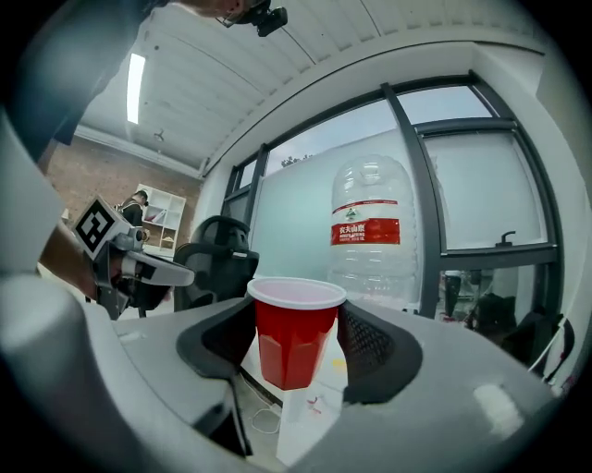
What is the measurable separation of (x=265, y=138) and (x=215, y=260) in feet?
5.89

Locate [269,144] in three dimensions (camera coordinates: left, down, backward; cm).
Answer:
(36.0, -123.6, -172.6)

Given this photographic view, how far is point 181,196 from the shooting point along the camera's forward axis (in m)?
2.29

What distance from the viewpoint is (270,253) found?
1.30 meters

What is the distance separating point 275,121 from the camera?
1395mm

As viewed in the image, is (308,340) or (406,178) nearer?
(308,340)

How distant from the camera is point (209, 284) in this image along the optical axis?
0.53 m

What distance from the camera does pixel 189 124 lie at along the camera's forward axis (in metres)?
1.49

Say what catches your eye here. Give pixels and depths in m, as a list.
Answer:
- red plastic cup (294, 339): 0.072 m

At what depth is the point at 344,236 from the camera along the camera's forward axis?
31.4cm

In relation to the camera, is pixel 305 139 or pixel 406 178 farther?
pixel 305 139

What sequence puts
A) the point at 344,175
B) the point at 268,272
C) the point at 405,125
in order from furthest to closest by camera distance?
the point at 268,272 → the point at 405,125 → the point at 344,175

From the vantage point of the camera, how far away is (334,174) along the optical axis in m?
1.03

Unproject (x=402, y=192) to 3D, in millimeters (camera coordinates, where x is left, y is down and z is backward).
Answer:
(-249, -97, -274)

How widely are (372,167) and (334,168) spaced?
0.82 meters

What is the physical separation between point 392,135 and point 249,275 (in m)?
1.34

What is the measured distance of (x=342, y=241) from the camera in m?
0.32

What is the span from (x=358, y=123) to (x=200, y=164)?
304.2 cm
